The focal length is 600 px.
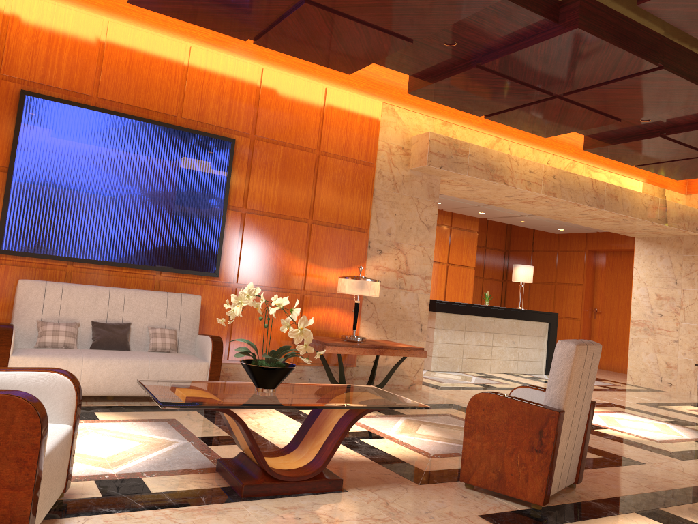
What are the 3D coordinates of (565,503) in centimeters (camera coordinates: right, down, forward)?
(128, 157, 359)

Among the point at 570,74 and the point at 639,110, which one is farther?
the point at 639,110

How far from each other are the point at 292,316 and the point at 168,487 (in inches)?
43.2

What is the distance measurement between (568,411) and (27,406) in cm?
280

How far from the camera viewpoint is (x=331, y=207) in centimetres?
697

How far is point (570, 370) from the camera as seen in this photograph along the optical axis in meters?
3.45

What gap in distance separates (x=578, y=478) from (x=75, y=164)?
190 inches

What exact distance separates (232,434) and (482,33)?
3.72 m

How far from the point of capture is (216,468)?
11.5ft

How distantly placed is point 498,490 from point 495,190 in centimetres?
544

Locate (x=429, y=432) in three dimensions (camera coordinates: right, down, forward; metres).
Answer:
(0.69, 1.66, 5.16)

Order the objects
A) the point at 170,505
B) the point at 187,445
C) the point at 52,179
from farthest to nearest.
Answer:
the point at 52,179
the point at 187,445
the point at 170,505

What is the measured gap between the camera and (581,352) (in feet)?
11.5

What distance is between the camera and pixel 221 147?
6.25 metres

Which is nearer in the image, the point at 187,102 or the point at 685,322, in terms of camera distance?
the point at 187,102

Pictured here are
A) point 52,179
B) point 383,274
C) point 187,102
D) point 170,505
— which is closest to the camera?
point 170,505

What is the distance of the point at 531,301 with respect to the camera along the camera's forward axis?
49.9 ft

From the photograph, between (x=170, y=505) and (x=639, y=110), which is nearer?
(x=170, y=505)

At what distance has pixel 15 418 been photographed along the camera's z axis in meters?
2.23

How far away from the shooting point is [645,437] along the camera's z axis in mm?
5938

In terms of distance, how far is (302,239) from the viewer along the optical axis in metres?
6.76

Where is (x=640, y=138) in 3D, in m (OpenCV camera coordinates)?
(3.49, -1.19, 7.24)

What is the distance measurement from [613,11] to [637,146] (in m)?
3.12
